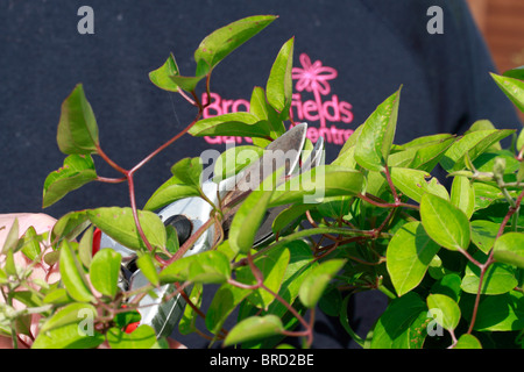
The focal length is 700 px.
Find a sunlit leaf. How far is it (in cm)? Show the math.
Location: (77, 124)
Endpoints: (76, 86), (79, 154)
Size in pixels = √((79 − 76)² + (154 − 86)²) = 68 px
Actual size ≈ 4.5 cm
Distance = focal length × actual size / size in pixels = 700 × 4.5 / 68 = 46.3 cm
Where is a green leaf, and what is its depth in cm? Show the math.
Location: (318, 185)
Endpoints: (273, 195), (362, 176)
Size in pixels = √((362 − 273)² + (195 − 176)²) = 91 px
Actual size ≈ 5.9 cm
Distance = focal length × actual size / size in pixels = 700 × 5.9 / 91 = 45.4 cm
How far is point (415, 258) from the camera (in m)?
0.484
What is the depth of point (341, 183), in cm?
46.3
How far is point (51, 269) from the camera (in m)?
0.561
